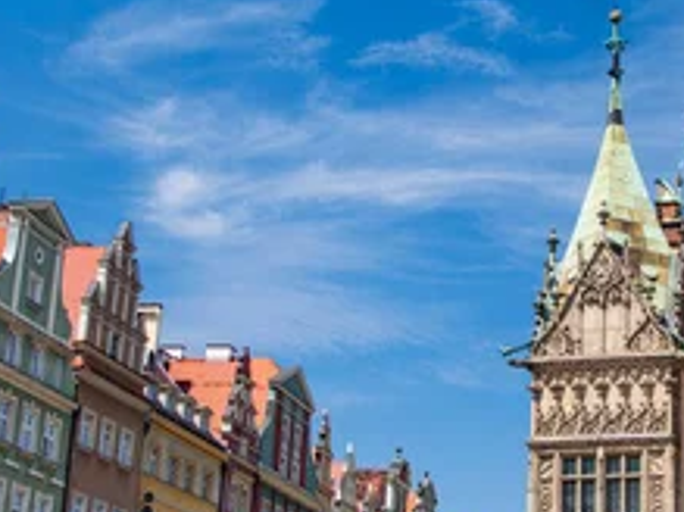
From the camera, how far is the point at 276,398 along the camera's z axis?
68.0 meters

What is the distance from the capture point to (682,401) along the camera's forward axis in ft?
116

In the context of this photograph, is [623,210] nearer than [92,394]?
Yes

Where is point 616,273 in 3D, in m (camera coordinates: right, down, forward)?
(6.72, 0.43, 36.73)

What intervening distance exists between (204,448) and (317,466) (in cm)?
1594

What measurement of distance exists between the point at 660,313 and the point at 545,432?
3.96 m

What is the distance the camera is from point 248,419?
211 ft

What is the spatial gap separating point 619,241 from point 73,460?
67.9 feet

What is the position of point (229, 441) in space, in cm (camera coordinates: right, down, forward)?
(-446, 750, 6247)

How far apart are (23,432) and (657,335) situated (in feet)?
67.1

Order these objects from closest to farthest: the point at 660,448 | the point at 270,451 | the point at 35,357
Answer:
the point at 660,448 < the point at 35,357 < the point at 270,451

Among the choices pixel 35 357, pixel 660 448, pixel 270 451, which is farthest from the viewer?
pixel 270 451

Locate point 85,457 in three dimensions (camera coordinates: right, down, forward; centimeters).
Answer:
(-812, 646, 5020)

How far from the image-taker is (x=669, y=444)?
1359 inches

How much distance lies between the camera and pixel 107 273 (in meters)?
51.9

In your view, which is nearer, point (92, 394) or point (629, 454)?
point (629, 454)

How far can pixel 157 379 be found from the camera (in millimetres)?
56696

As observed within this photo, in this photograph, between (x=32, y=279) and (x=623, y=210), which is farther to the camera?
(x=32, y=279)

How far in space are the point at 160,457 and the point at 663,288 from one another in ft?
80.8

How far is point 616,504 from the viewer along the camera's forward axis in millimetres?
34932

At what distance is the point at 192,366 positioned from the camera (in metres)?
66.9

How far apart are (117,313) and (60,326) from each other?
3.61m

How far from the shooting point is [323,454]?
7596 centimetres
